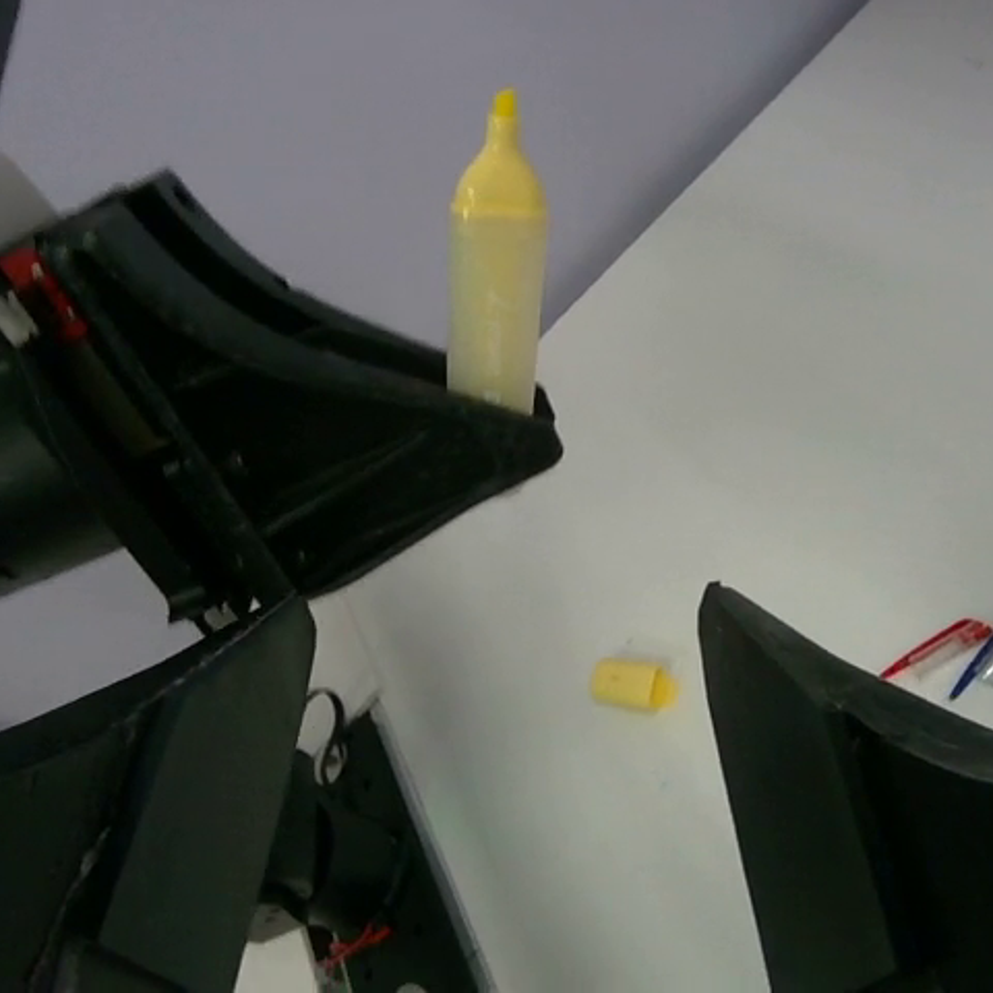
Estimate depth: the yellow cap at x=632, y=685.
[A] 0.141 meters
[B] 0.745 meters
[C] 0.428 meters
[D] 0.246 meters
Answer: [C]
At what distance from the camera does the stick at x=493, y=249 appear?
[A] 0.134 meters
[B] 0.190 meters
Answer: [B]
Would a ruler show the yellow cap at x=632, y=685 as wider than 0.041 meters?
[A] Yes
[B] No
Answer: [B]
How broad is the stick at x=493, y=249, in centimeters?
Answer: 2.3 centimeters
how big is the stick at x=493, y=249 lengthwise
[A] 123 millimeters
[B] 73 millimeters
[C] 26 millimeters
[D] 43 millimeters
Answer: [B]
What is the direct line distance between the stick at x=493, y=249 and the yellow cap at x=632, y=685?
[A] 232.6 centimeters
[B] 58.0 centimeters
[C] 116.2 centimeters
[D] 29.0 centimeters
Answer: [D]
